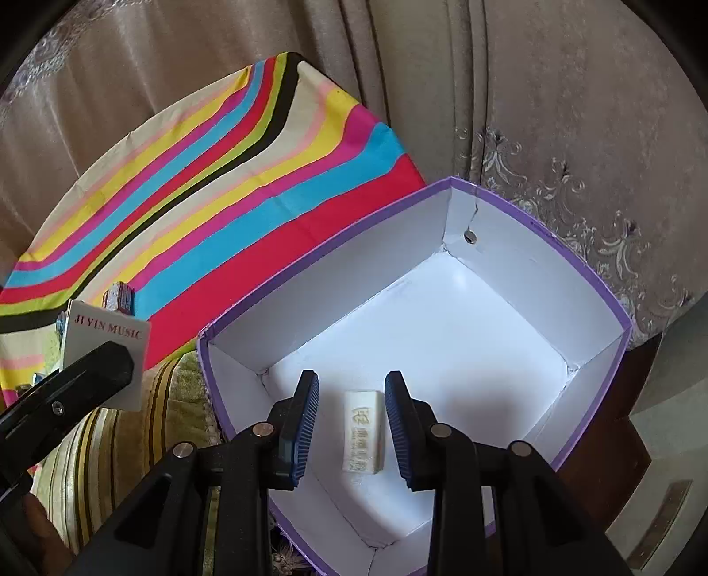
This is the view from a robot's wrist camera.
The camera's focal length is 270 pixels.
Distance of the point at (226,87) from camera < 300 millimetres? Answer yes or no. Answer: No
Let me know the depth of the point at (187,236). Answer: ~310 millimetres
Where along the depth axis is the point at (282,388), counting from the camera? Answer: ~289 millimetres
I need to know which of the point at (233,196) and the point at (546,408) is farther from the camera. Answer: The point at (233,196)
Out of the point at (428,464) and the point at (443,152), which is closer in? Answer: The point at (428,464)
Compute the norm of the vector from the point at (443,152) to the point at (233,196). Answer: ~829 millimetres
